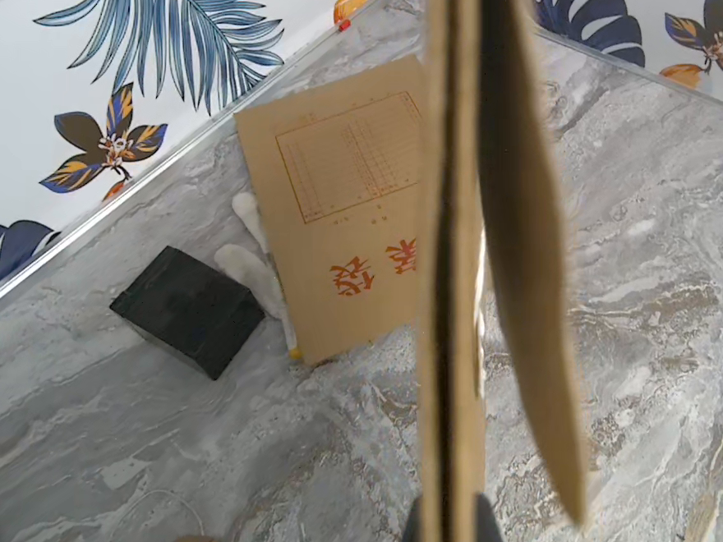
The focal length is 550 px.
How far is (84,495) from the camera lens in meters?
0.486

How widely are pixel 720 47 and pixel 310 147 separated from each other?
50.8 centimetres

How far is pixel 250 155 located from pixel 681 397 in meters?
0.496

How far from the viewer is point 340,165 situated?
61.1 centimetres

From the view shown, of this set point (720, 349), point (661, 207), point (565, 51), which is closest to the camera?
point (720, 349)

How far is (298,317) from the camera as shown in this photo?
0.521m

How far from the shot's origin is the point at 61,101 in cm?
57.0

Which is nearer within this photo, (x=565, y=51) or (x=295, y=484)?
(x=295, y=484)

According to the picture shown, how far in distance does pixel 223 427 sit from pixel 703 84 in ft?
2.186

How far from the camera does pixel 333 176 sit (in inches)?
23.73

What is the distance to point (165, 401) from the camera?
514 millimetres

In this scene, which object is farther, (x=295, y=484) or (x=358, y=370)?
(x=358, y=370)

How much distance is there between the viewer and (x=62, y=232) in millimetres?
649

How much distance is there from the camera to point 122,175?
2.160ft

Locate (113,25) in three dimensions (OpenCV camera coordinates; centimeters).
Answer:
(-23.3, -22.5, 56.2)

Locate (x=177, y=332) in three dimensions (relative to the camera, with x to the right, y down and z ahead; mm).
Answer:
(-146, 44, 497)

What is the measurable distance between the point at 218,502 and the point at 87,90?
385 millimetres

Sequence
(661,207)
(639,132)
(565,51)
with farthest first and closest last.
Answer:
(565,51) → (639,132) → (661,207)

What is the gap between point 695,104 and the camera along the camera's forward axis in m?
0.578

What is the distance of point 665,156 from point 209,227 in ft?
1.613

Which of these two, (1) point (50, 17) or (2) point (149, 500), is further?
(1) point (50, 17)

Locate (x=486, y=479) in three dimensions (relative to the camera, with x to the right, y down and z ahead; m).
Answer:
(0.098, 0.147, 0.426)

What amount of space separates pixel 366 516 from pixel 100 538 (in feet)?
0.643
